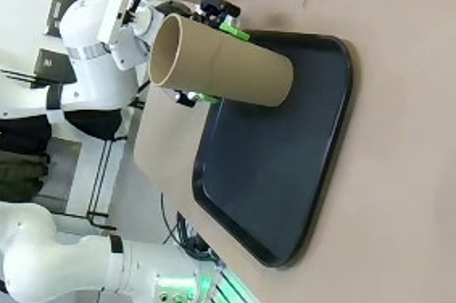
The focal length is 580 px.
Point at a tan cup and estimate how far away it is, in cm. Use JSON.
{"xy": [194, 58], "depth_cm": 62.9}
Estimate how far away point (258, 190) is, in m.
0.719
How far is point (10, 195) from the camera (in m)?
4.263
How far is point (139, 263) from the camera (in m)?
1.135
